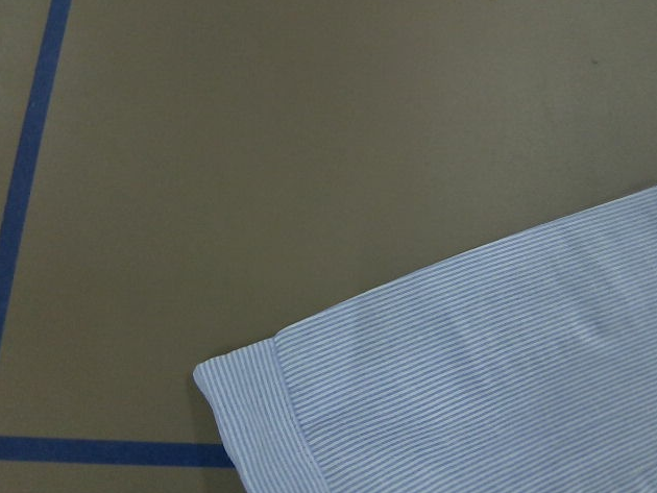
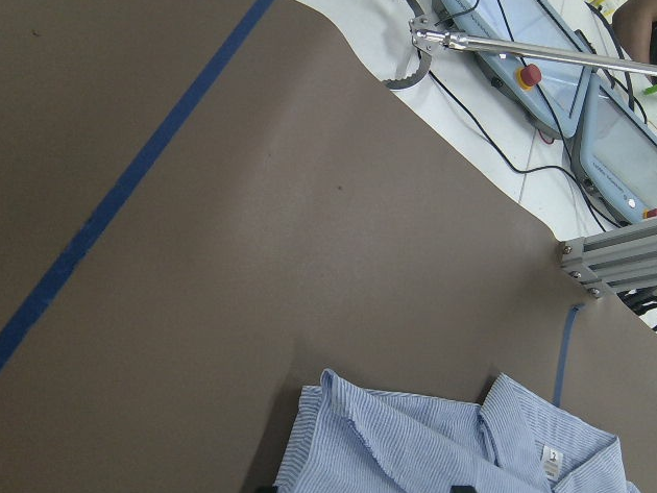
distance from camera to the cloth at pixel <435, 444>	0.332 m
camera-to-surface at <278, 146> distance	0.342 m
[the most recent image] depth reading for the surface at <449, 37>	0.595 m
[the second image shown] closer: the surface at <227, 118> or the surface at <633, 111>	the surface at <227, 118>
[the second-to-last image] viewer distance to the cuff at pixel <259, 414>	0.218 m
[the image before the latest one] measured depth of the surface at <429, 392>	0.235 m
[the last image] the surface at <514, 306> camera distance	0.439 m
